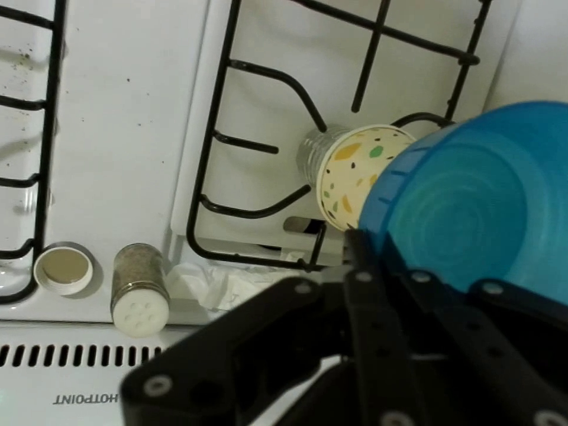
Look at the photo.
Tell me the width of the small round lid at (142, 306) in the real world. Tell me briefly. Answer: About 3.9 centimetres.
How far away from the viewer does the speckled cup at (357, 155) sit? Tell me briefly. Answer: Roughly 28.3 centimetres from the viewpoint.
